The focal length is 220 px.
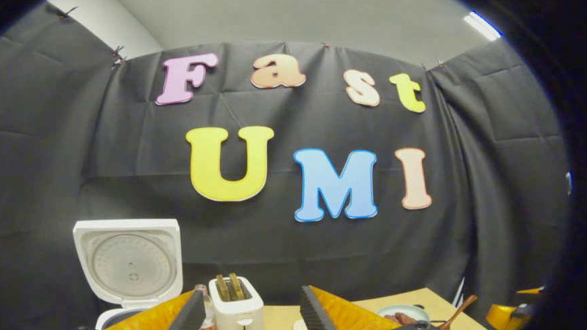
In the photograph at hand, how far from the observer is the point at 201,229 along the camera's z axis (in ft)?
2.476

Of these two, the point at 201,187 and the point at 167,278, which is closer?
the point at 167,278

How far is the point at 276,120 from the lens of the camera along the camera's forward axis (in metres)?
0.903

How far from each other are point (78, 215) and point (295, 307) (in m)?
1.038

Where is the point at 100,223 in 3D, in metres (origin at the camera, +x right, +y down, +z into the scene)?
(-0.405, 0.129, 0.301)

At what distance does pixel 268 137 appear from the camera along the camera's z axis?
0.876 metres

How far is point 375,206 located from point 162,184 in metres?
0.910

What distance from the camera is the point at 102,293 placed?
0.271 m

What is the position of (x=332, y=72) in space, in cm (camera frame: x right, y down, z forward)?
(22.1, -54.2, 100.8)

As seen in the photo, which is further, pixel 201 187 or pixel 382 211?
pixel 382 211

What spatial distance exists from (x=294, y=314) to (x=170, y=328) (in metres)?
0.762

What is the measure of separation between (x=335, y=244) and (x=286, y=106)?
0.692 meters

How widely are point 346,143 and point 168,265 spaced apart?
0.836 metres

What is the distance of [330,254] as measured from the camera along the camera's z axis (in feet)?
2.663

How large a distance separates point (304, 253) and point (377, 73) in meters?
1.111

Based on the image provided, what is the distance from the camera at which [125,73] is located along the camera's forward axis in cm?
81.6

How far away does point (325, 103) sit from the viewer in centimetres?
95.6

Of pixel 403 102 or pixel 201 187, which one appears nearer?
pixel 201 187

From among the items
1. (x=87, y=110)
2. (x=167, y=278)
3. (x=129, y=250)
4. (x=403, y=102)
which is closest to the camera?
(x=129, y=250)

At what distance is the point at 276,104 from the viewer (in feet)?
3.021

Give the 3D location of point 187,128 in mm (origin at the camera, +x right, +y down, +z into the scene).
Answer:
(-442, -192, 827)

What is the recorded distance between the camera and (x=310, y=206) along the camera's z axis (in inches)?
33.01

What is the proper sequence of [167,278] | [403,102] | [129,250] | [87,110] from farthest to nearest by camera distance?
1. [403,102]
2. [87,110]
3. [167,278]
4. [129,250]
